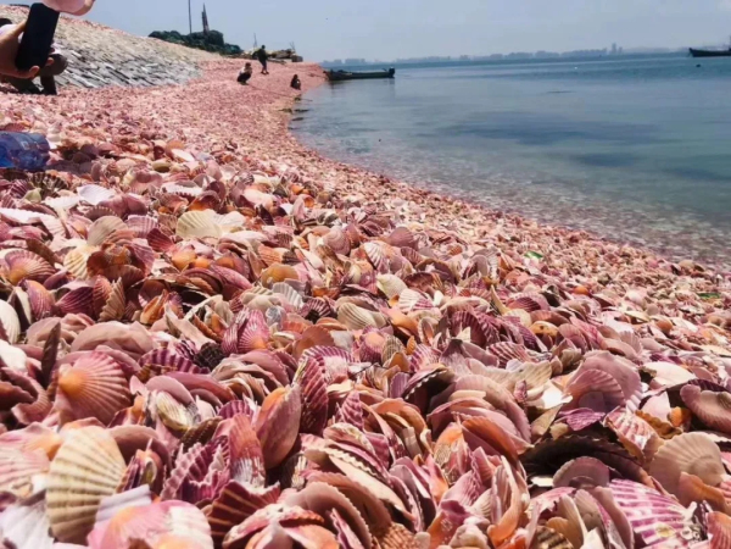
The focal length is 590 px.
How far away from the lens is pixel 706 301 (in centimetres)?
613

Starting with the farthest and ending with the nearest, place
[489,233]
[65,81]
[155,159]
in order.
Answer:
1. [65,81]
2. [489,233]
3. [155,159]

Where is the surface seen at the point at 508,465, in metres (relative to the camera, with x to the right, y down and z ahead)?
(0.42, 0.56, 1.71)

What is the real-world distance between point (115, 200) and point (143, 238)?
30.1 inches

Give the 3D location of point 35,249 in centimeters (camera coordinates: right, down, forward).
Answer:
(-154, -12, 275)

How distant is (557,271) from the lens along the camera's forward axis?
585 cm

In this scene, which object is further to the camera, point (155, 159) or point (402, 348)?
point (155, 159)

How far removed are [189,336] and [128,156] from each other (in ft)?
12.6

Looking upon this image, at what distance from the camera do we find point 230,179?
540 centimetres

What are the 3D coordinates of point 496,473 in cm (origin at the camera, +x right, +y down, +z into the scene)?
(36, 55, 163)

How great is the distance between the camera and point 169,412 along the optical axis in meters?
1.65

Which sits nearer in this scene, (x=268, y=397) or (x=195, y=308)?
(x=268, y=397)

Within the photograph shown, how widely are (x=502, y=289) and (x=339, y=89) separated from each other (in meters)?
43.9

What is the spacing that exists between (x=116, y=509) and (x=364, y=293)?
1.81 meters

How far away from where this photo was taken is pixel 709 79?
51.0 meters

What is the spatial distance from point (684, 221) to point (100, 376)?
390 inches

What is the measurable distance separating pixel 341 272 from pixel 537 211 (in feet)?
24.4

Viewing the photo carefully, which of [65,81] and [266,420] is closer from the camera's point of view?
[266,420]

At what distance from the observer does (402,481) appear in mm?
1599

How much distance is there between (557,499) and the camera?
1590 millimetres

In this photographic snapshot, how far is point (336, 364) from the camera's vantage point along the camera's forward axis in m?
2.16

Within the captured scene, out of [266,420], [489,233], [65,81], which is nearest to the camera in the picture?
[266,420]

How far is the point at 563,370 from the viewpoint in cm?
240
